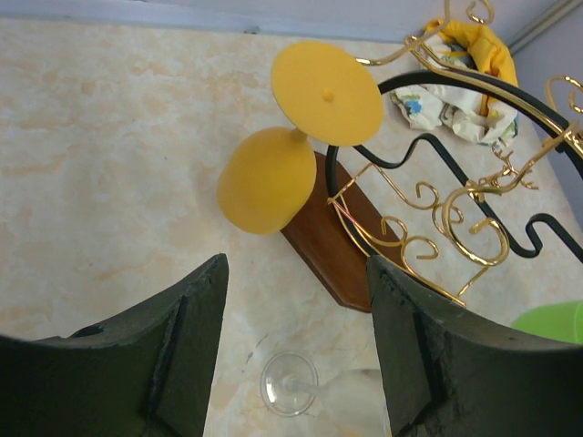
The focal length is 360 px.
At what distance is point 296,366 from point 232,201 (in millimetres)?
216

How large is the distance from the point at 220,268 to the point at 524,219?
69.6cm

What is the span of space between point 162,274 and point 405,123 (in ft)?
1.503

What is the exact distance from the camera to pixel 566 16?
741mm

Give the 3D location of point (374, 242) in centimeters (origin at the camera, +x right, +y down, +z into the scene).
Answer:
(10.5, 3.2, 47.8)

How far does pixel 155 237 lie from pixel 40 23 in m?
0.286

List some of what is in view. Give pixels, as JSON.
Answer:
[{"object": "yellow wine glass", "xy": [266, 178]}, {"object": "wine glass rack", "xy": [332, 259]}]

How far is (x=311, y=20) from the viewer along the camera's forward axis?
1.903 feet

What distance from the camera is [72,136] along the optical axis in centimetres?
38.6

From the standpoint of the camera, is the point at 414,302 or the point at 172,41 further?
the point at 172,41

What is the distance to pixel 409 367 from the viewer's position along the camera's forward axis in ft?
0.306

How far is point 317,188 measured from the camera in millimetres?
471

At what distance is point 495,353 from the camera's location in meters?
0.052

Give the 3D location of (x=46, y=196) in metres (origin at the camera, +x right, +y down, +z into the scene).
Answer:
(-0.255, -0.023, 0.359)

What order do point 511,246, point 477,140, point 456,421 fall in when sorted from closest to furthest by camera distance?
point 456,421 → point 511,246 → point 477,140

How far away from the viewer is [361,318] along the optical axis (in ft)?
1.517

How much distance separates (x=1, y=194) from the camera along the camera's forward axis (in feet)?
1.129

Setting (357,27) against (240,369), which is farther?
(357,27)
